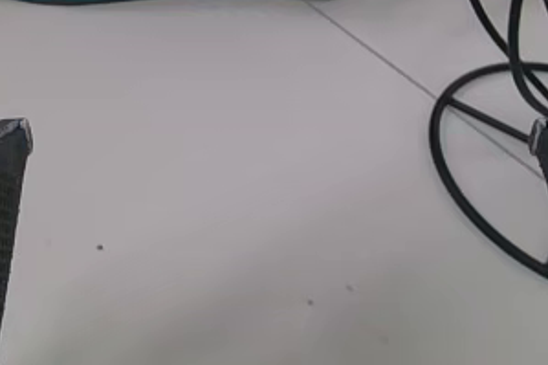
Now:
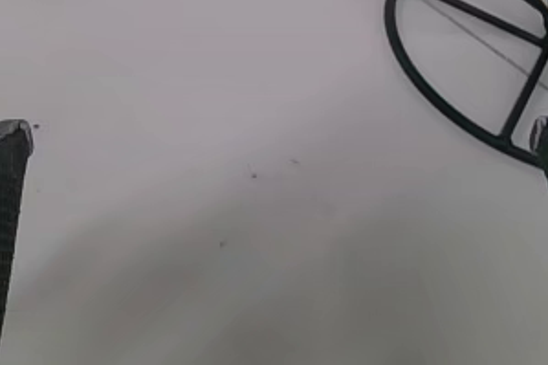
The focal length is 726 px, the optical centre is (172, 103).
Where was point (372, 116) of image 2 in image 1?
[421, 241]
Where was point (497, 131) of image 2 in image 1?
[544, 258]
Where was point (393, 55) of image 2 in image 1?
[437, 176]
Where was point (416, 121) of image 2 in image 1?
[464, 248]
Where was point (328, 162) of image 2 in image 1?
[379, 289]
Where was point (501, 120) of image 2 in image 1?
[547, 247]
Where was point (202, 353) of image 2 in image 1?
out of view
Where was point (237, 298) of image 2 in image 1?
out of view
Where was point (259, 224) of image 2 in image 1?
[314, 354]
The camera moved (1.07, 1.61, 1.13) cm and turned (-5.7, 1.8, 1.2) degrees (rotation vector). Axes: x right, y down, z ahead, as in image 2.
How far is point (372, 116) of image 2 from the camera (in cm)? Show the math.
In image 1: (421, 241)
Lens distortion: small
With the camera's turn undone = (421, 241) rotated by (5.7, -1.8, -1.2) degrees = (395, 161)
Disparity in y = 161 - 116 = 45 px
Pixels from centre = 161 - 103 = 58 px
Depth = (focal length · move down - pixels from centre · move ahead) / disparity = (726 · 1.61 - 58 · 1.13) / 45 = (1168.86 - 65.54) / 45 = 1103.32 / 45 = 24.5 cm
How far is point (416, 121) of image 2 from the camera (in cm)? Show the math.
In image 1: (464, 248)
Lens distortion: small
With the camera's turn undone = (464, 248) rotated by (5.7, -1.8, -1.2) degrees = (436, 167)
Disparity in y = 167 - 121 = 46 px
Pixels from centre = 167 - 103 = 64 px
Depth = (focal length · move down - pixels from centre · move ahead) / disparity = (726 · 1.61 - 64 · 1.13) / 46 = (1168.86 - 72.32) / 46 = 1096.54 / 46 = 23.8 cm
